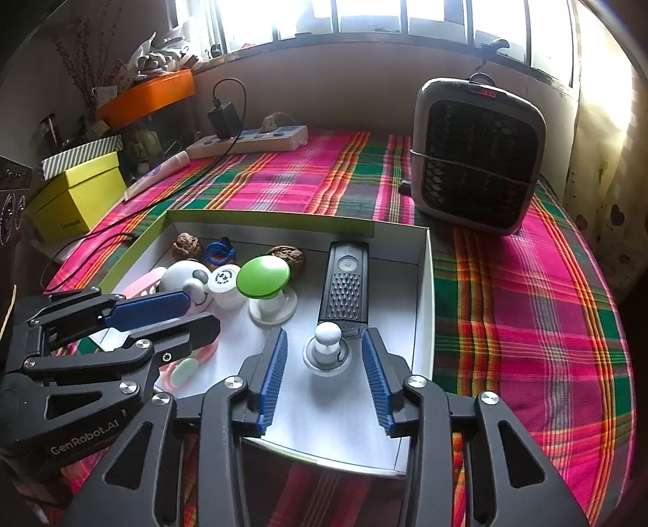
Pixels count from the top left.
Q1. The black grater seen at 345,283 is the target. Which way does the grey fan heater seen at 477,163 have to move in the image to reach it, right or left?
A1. left

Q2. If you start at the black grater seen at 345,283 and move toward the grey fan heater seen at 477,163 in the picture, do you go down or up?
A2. up

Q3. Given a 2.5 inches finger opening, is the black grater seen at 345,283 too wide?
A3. no

